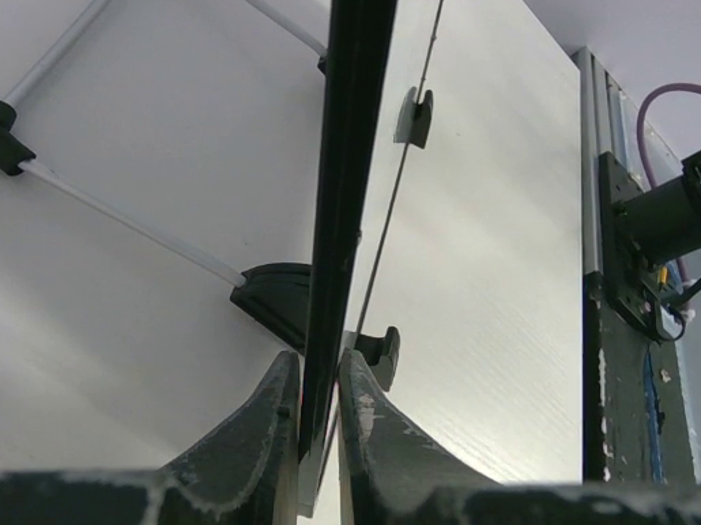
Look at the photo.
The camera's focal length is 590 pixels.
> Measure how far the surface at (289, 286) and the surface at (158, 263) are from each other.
Roughly 5.0cm.
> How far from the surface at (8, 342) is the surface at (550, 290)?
Roughly 33.3cm.
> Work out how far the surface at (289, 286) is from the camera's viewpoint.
Roughly 22.8cm.
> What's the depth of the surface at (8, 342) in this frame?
Roughly 16.3cm.
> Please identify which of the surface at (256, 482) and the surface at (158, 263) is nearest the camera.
The surface at (256, 482).
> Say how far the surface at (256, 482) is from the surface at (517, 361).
Roughly 29.1cm.
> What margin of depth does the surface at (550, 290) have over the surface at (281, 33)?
Roughly 8.6cm.
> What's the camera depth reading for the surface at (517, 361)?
Roughly 33.8cm.
